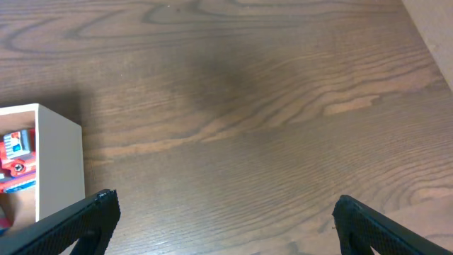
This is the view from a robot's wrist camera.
Measured at the fingertips, my distance to the toy at 18,151 is twelve inches.
